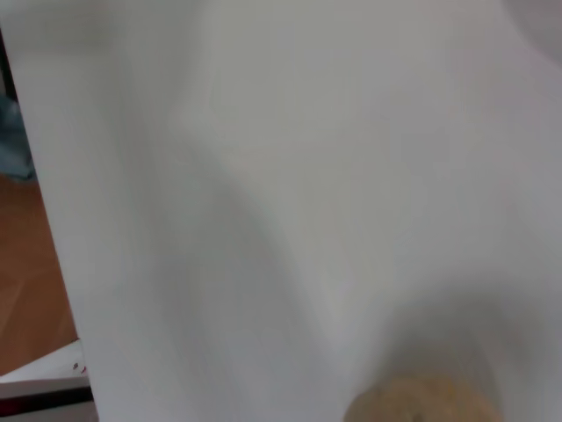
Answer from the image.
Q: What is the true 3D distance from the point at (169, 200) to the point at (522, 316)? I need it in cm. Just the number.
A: 17.9
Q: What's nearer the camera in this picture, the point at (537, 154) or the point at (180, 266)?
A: point at (537, 154)
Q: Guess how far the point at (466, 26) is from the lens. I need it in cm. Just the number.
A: 25.6
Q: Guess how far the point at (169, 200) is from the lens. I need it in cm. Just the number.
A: 28.5
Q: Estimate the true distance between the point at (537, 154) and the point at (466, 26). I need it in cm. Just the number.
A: 7.1
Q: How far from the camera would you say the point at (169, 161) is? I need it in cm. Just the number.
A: 28.9
